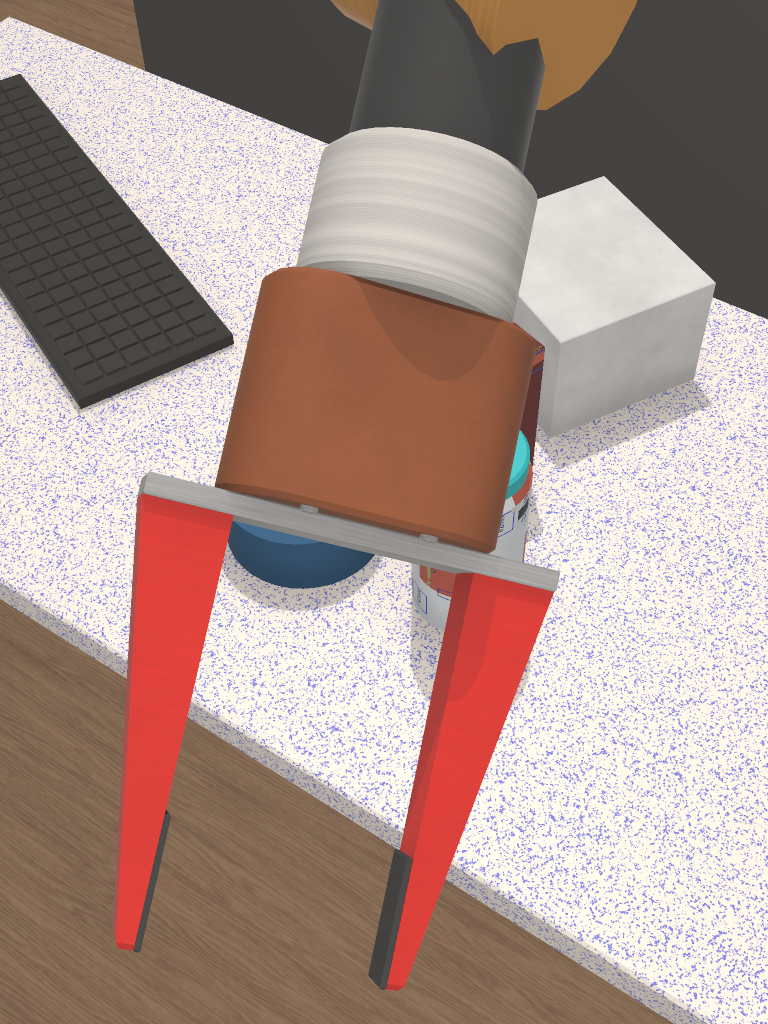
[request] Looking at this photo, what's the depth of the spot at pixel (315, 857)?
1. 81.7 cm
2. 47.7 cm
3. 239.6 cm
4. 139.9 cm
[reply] 4. 139.9 cm
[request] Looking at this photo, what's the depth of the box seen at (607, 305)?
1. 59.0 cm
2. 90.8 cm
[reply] 2. 90.8 cm
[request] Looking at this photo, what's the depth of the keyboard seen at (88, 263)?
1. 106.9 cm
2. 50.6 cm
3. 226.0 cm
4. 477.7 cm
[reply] 1. 106.9 cm
